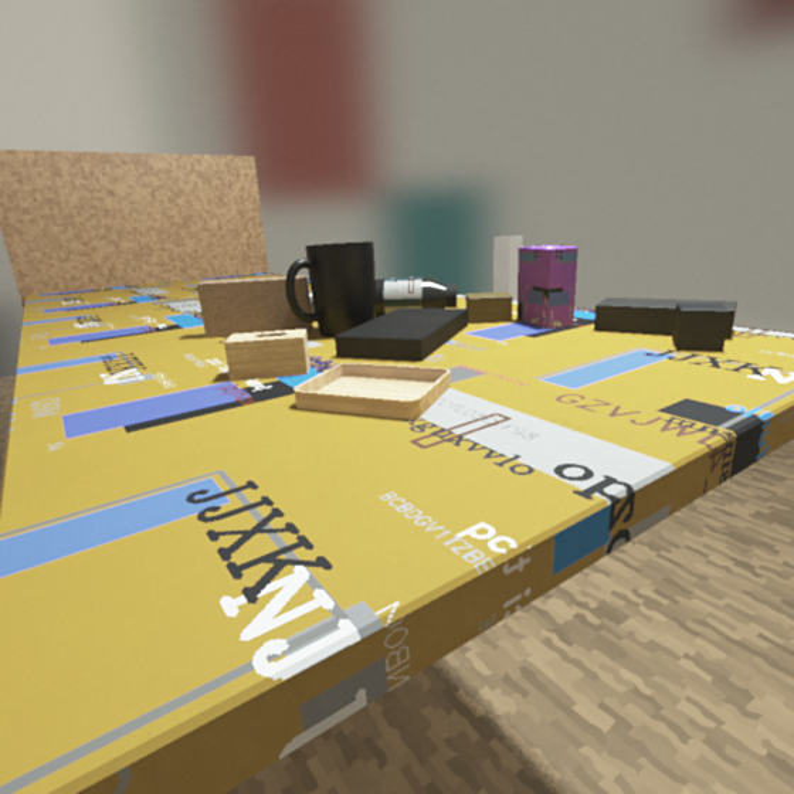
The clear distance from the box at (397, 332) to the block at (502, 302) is 13 millimetres.
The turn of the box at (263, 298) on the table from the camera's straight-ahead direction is 89 degrees.
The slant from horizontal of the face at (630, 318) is 90 degrees.
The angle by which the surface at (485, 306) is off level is 90 degrees.
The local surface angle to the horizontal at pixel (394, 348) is 90 degrees.
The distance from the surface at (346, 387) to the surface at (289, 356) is 70 millimetres.
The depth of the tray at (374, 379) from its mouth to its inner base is 10 millimetres.
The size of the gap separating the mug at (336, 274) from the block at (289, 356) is 100 millimetres.
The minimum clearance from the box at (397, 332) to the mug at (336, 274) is 12 millimetres.
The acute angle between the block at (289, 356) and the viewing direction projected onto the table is 86 degrees.
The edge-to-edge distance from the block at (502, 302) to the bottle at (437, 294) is 17 millimetres.
